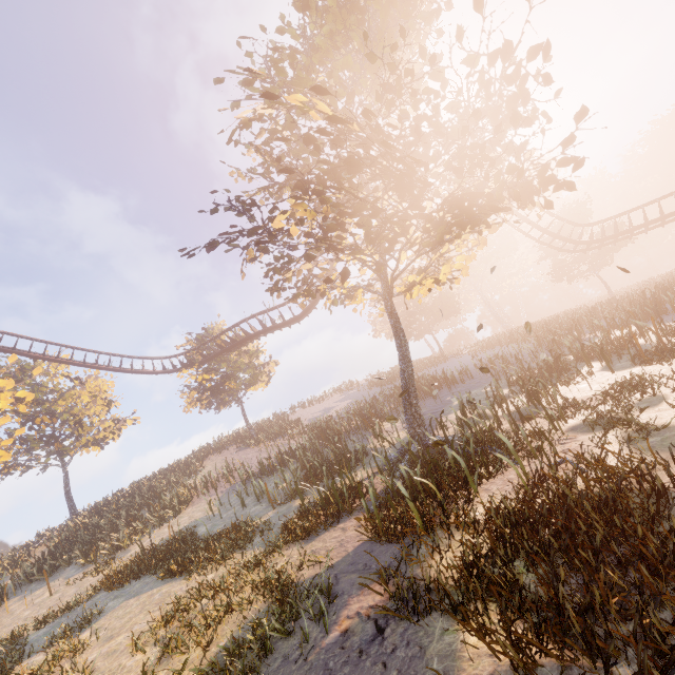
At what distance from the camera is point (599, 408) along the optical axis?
8891mm

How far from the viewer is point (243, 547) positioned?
32.5 ft

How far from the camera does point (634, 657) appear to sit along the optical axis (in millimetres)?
2803

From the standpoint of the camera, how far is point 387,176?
321 inches

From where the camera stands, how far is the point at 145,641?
6727 millimetres

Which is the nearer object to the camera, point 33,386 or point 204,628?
point 204,628

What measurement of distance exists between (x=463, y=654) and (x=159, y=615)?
7.64 meters

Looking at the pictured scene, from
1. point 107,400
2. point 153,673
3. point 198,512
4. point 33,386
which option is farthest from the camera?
point 107,400

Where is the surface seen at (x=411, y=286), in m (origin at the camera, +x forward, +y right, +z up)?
(13.44, 2.96, 2.04)

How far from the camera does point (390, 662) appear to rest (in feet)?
12.4

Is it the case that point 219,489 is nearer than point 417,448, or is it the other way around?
point 417,448

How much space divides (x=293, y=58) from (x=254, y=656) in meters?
13.2

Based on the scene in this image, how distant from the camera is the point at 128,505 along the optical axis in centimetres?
2409

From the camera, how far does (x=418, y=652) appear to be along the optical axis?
12.4 feet

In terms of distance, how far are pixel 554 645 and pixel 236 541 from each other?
901 centimetres

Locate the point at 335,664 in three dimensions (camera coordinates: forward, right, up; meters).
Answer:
(4.10, -0.02, -3.98)

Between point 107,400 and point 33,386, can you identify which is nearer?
point 33,386

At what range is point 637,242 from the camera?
56.6 meters

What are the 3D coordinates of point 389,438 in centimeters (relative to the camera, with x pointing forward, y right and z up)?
(1520, 235, -453)

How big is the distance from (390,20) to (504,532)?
1447 cm

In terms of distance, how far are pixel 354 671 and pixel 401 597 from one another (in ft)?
3.92

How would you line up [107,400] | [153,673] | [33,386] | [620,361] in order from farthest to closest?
1. [107,400]
2. [33,386]
3. [620,361]
4. [153,673]

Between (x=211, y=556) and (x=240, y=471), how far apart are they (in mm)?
9736
